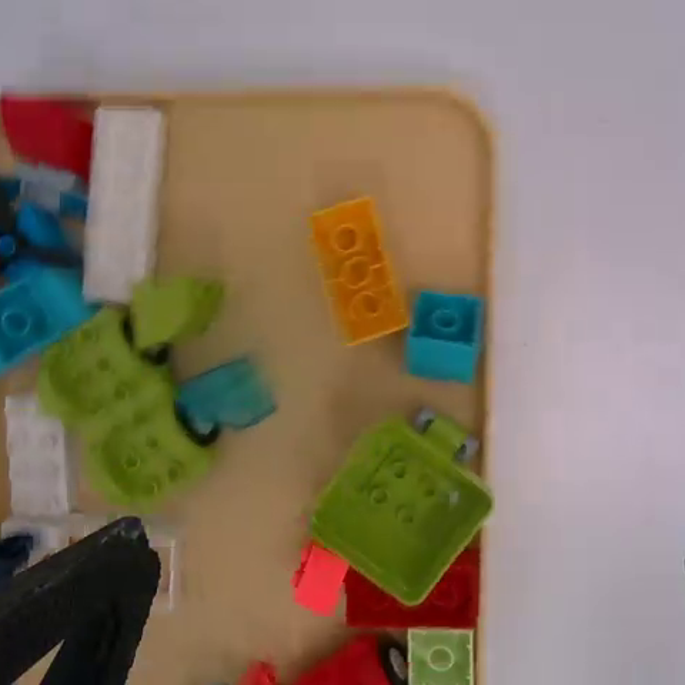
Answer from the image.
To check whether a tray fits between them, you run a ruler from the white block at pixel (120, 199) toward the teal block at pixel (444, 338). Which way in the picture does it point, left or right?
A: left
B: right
B
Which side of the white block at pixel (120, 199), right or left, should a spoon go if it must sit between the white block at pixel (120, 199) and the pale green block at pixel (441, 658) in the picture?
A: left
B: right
B
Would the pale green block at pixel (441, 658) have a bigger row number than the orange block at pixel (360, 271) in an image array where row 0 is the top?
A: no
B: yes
B
